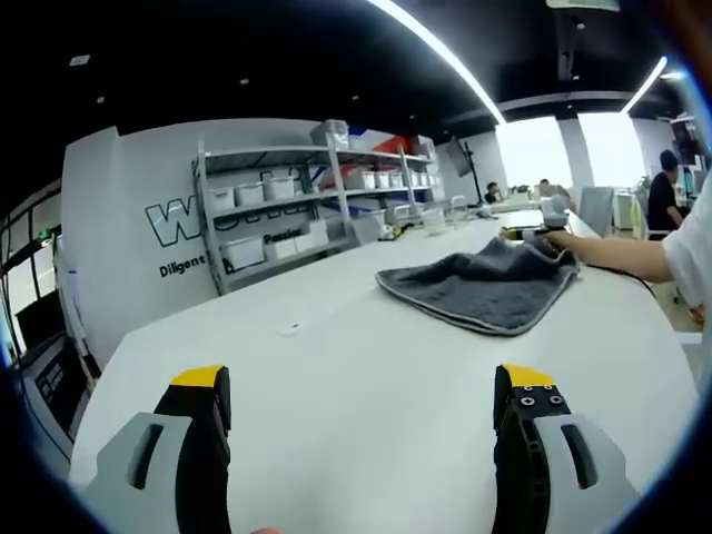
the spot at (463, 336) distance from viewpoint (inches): 10.4
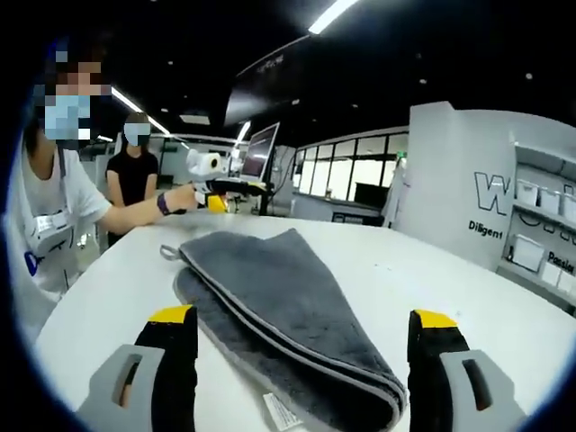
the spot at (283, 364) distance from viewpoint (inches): 4.9
